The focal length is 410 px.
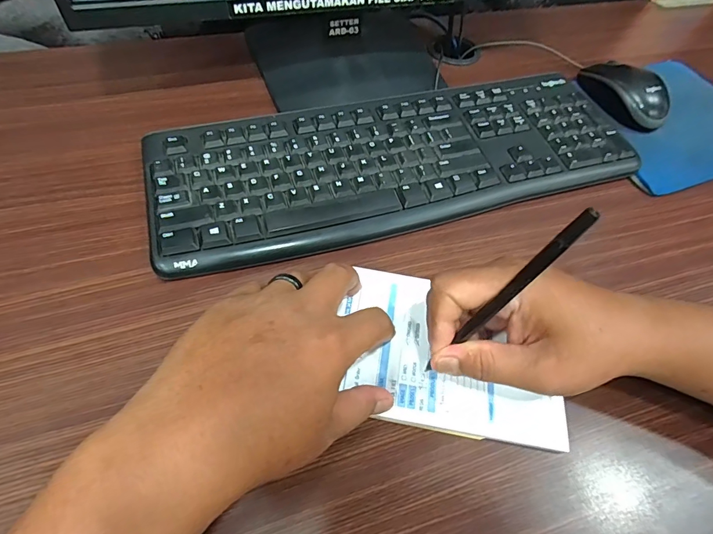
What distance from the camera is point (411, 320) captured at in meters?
0.29

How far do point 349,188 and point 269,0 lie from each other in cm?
19.0

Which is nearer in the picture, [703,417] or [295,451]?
[295,451]

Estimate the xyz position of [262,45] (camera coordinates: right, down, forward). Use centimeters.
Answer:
(-10.8, -25.3, 46.4)

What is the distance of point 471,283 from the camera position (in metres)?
0.23

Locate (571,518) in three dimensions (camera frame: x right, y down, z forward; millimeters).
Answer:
(127, 148, 240)

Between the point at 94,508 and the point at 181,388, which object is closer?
the point at 94,508

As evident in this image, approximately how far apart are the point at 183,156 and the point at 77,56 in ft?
0.77

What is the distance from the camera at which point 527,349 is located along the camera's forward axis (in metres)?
0.23

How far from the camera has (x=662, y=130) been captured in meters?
0.42

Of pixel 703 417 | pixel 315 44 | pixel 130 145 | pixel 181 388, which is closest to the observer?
pixel 181 388

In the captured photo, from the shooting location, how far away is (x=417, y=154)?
365 millimetres

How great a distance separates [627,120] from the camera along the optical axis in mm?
428

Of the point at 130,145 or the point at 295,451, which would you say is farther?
the point at 130,145

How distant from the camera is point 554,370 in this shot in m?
0.22

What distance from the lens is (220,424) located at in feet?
0.53

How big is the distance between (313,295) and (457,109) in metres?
0.28

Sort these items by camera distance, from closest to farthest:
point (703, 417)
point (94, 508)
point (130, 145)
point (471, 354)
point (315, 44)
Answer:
point (94, 508)
point (471, 354)
point (703, 417)
point (130, 145)
point (315, 44)

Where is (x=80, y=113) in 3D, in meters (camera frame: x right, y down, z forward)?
(-0.264, -0.147, 0.389)

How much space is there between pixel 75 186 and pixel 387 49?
34.9cm

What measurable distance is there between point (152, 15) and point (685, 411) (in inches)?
20.10

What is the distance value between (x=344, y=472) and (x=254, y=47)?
0.45 meters

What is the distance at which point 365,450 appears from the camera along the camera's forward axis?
0.820 ft
